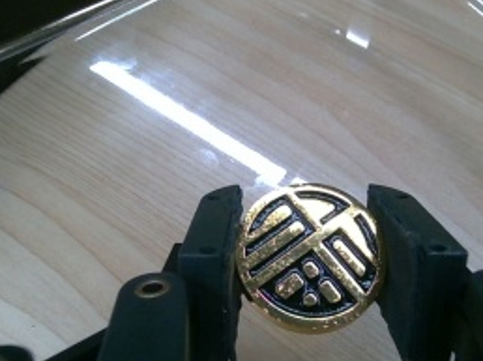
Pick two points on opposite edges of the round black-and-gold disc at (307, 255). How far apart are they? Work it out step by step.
Physical size ≈ 3.3 cm
Edge pixels: (297, 185), (319, 331)
Size in pixels = √((319 - 297)² + (331 - 185)²) = 148 px
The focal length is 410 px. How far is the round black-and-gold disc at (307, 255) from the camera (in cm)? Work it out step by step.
Distance = focal length × physical size / size in pixels = 410 × 3.3 / 148 = 9.1 cm
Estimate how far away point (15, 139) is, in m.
0.176
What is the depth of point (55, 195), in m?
0.166
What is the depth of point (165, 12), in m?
0.210
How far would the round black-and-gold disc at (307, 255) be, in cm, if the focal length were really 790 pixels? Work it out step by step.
Distance = focal length × physical size / size in pixels = 790 × 3.3 / 148 = 17.6 cm
